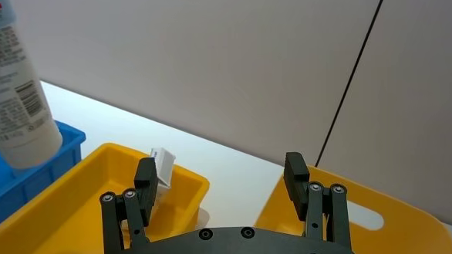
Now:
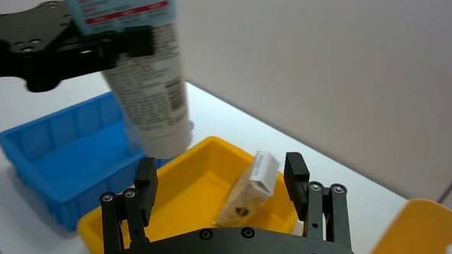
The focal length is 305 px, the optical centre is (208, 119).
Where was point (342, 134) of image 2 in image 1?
[232, 123]
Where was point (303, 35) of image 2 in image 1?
[184, 35]
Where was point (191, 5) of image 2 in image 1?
[69, 13]
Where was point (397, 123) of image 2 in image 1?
[273, 106]
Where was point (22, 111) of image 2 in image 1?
out of view
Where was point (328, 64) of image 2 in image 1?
[210, 60]
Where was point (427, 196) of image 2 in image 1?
[305, 164]
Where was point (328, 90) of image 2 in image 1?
[214, 84]
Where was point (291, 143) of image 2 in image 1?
[189, 138]
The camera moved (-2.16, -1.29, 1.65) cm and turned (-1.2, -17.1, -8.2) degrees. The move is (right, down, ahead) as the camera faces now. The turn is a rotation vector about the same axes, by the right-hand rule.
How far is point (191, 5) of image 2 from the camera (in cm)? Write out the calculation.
Match in image 1: (69, 13)
Lens distortion: small
Corrected for the turn = (69, 13) rotated by (1.2, 17.1, 8.2) degrees = (183, 3)
Disparity in x = 183 − 191 = -8 px, too small to triangulate
Depth ≈ 66.8 cm
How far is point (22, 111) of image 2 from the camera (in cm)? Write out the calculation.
Match in image 1: out of view, so can't triangulate
Depth ≈ 58.5 cm
